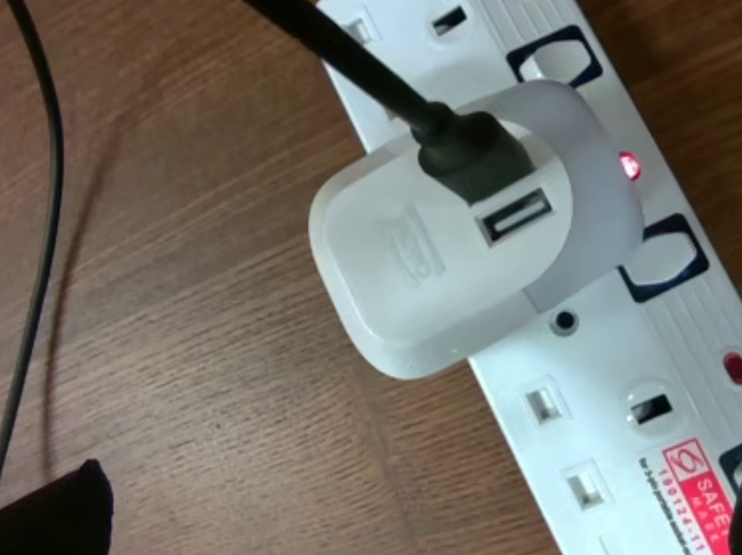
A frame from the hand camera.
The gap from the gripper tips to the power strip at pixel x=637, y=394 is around 0.077 meters.
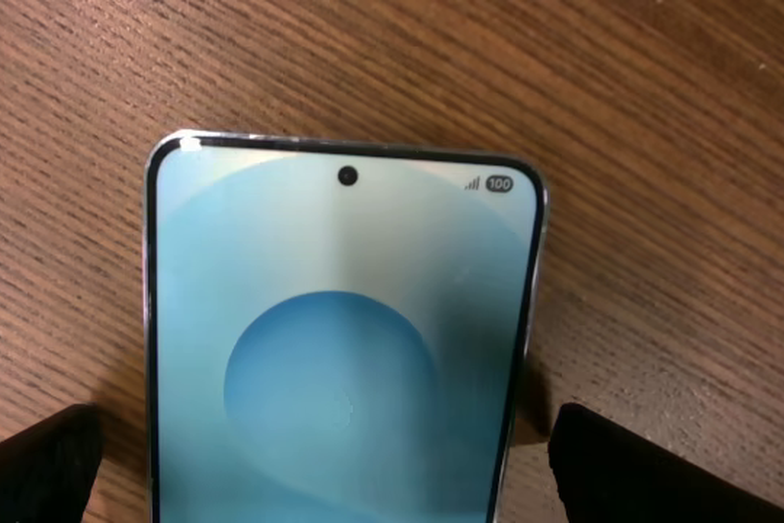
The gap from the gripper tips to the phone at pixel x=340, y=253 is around 0.036 meters.
